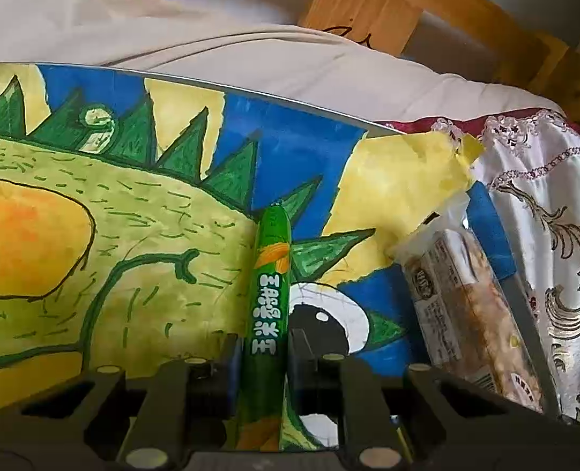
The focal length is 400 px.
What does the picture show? A dark gripper is at a green wrapped stick lying on a brightly coloured cartoon picture, with a clear-wrapped pack to the right.
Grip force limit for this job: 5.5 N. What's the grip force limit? The grip force limit is 5.5 N.
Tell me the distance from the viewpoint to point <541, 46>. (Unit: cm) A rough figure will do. 41
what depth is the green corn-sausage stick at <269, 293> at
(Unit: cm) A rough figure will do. 16
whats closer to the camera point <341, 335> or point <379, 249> point <341, 335>
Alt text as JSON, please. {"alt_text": "A green wrapped stick and a clear snack pack on a colourful cartoon picture, with dark gripper fingers in front"}
